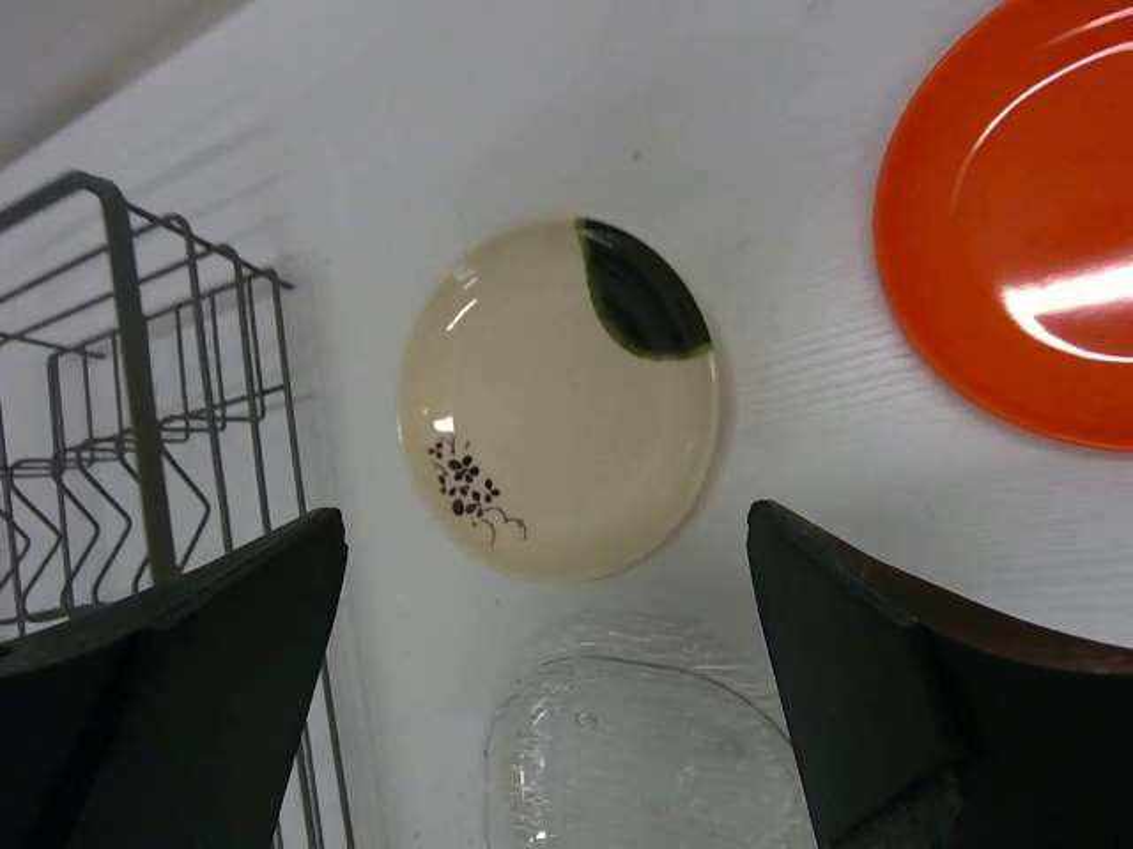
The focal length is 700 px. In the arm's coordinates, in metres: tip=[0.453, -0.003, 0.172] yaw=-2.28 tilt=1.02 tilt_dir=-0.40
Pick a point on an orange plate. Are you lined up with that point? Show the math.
Orange plate: pixel (1004, 186)
Going straight down, the gripper lands at: (720, 500)
Gap right in the image ~ 0.101 m
Gap up in the image ~ 0.102 m
Image right, in the arm's axes = (cos(yaw), sin(yaw)) = (cos(-2.28), sin(-2.28)) = (-0.651, -0.759)
Image up, in the arm's axes = (-sin(yaw), cos(yaw)) = (0.759, -0.651)
Move = gap right * image right + gap up * image up = 0.101 * (-0.651, -0.759) + 0.102 * (0.759, -0.651) = (0.012, -0.143) m
New position = tip + move = (0.453, -0.003) + (0.012, -0.143) = (0.465, -0.146) m
Length of the move = sqrt(0.012**2 + (-0.143)**2) = 0.144 m
Lined up (within 0.02 m)? 0.144 >= 0.02, so no
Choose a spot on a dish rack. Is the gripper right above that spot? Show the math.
Dish rack: pixel (151, 428)
Going straight down, the gripper lands at: (720, 500)
Gap right in the image ~ -0.185 m
Gap up in the image ~ 0.030 m
Image right, in the arm's axes = (cos(yaw), sin(yaw)) = (cos(-2.28), sin(-2.28)) = (-0.651, -0.759)
Image up, in the arm's axes = (-sin(yaw), cos(yaw)) = (0.759, -0.651)
Move = gap right * image right + gap up * image up = -0.185 * (-0.651, -0.759) + 0.030 * (0.759, -0.651) = (0.143, 0.121) m
New position = tip + move = (0.453, -0.003) + (0.143, 0.121) = (0.596, 0.118) m
Length of the move = sqrt(0.143**2 + 0.121**2) = 0.187 m
Lined up (within 0.02 m)? 0.187 >= 0.02, so no
